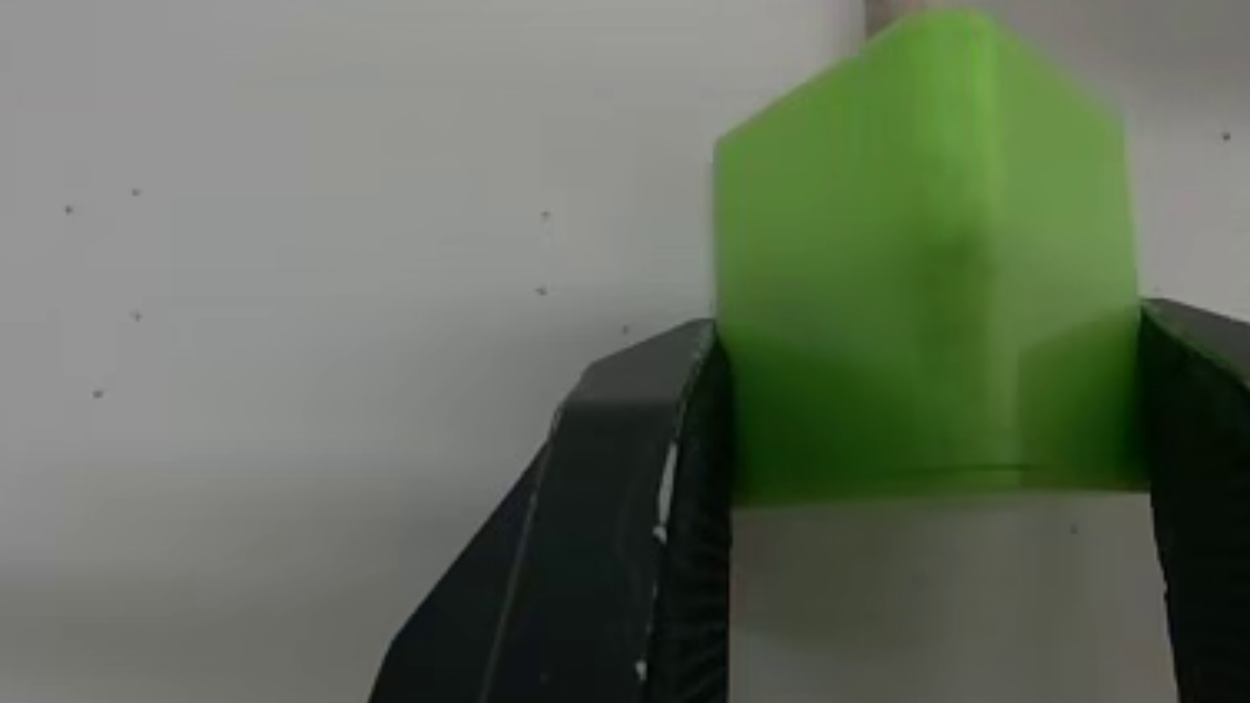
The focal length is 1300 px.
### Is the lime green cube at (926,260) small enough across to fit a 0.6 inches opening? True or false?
false

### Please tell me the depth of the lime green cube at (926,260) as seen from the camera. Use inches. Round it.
3 inches

